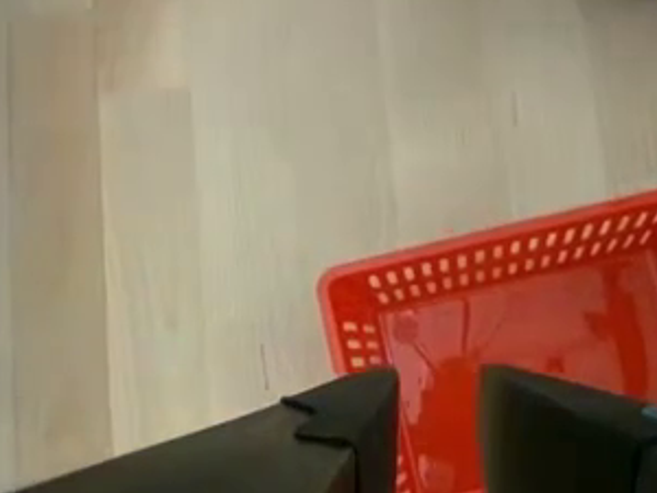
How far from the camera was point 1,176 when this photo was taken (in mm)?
372

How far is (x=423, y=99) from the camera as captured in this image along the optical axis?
342 millimetres

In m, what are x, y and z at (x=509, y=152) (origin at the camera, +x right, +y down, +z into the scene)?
(0.085, -0.044, 0.329)

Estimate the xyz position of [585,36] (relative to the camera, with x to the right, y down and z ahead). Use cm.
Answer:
(12.3, -10.0, 33.4)

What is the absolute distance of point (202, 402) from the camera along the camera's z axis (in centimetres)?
33.0

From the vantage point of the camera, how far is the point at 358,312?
295 millimetres

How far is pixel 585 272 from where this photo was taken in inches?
12.22

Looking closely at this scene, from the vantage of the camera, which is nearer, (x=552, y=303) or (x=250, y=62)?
(x=552, y=303)

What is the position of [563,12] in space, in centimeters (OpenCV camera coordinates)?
(11.3, -11.2, 33.9)

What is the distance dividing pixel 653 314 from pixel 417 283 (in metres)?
0.106

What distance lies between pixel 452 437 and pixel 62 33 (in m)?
0.284

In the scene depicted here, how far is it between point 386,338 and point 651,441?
260 mm

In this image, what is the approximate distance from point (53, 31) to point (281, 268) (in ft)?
0.586

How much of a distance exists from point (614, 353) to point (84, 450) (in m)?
0.247

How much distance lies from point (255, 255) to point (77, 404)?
4.33 inches

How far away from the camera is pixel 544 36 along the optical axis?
0.338 m

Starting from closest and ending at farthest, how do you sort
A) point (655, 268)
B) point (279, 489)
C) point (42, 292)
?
1. point (279, 489)
2. point (655, 268)
3. point (42, 292)

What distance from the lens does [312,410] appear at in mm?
75

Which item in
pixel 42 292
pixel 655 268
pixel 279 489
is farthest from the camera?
pixel 42 292

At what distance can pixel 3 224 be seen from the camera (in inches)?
14.42

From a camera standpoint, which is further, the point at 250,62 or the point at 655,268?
the point at 250,62

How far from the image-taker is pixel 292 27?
36.1 centimetres

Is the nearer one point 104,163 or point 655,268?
point 655,268
